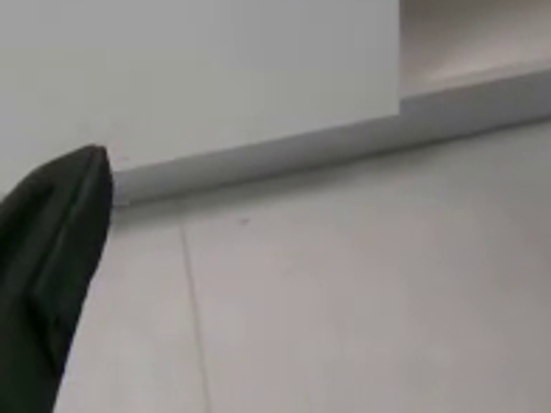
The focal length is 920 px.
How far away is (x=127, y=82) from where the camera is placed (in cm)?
72.6

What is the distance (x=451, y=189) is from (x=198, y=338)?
0.921 feet

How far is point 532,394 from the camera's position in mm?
744

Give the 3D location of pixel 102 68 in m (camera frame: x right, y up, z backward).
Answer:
(-0.127, 0.102, -0.710)

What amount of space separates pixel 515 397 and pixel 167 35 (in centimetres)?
40.2

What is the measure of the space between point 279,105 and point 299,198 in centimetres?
15.1

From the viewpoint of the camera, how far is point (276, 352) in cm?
79.7

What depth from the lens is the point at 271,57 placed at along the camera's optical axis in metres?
0.727

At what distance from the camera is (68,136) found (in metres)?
0.760

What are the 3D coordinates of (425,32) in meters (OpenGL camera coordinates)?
(0.139, 0.160, -0.839)

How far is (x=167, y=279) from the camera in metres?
0.859

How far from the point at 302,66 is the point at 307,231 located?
0.192m

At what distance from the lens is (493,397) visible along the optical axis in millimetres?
746

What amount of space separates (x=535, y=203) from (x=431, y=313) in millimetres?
161

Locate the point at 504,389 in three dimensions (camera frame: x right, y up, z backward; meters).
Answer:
(0.192, -0.154, -0.750)

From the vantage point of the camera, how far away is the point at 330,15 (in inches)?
27.62

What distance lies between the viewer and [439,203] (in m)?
0.876

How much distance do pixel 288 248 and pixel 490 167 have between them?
0.218 metres
